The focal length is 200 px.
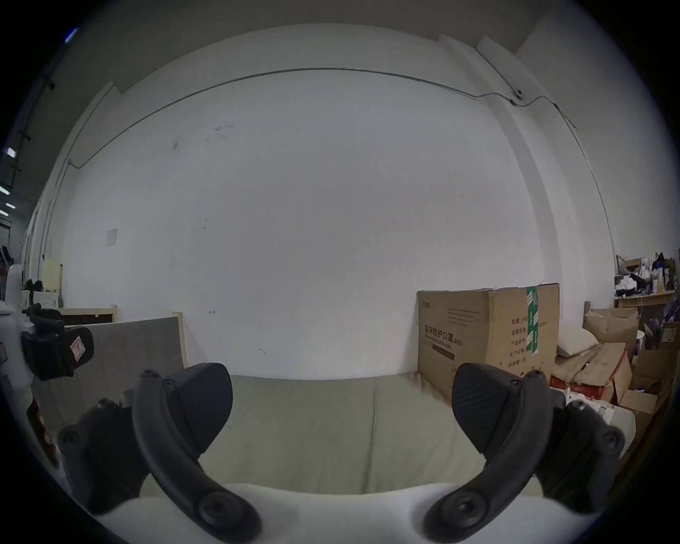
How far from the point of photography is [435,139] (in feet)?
4.119

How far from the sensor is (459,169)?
4.070 ft

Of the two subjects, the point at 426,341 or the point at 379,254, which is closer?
the point at 426,341

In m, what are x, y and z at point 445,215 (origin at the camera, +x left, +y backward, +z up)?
(-0.708, -1.204, 0.386)

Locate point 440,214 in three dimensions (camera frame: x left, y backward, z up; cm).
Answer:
(-66.8, -120.2, 38.4)

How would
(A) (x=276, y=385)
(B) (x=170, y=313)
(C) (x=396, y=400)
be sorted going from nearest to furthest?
(C) (x=396, y=400), (A) (x=276, y=385), (B) (x=170, y=313)

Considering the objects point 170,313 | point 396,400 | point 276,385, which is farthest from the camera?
point 170,313

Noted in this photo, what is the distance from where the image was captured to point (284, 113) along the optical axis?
1.240 metres

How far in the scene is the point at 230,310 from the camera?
1.085 metres

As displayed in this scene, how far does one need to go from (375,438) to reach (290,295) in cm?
83.5

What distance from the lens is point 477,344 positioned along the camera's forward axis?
0.584 m

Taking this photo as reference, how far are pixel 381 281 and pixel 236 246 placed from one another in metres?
0.900

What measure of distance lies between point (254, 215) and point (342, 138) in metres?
0.811

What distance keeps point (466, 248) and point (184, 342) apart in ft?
6.604

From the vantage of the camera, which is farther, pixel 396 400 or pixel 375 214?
pixel 375 214

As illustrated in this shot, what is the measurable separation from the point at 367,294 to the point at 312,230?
489mm

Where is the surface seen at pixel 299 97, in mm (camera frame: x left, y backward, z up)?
(348, -1269, 1494)

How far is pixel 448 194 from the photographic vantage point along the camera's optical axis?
1217 millimetres

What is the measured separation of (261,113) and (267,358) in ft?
6.047

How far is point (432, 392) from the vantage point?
31.31 inches

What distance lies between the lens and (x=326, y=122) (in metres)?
1.236

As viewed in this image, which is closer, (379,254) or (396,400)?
(396,400)

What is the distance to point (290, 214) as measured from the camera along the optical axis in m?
1.159
